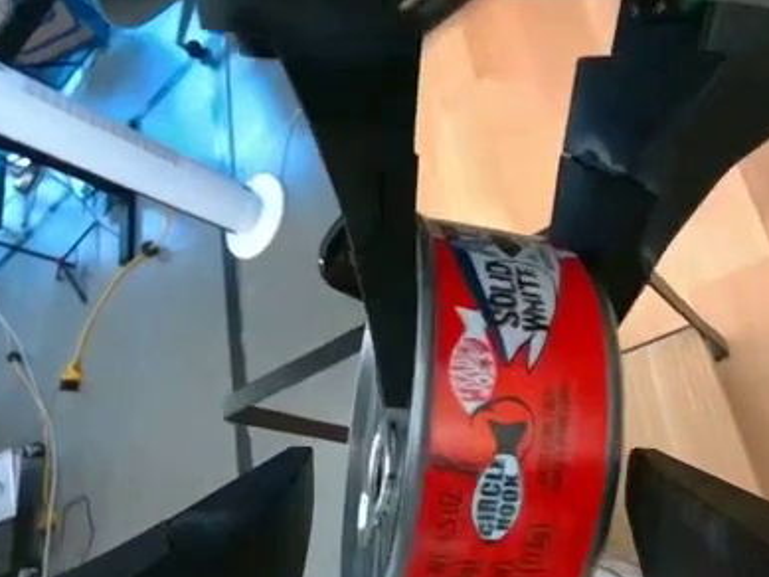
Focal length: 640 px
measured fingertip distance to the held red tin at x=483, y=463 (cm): 1.1
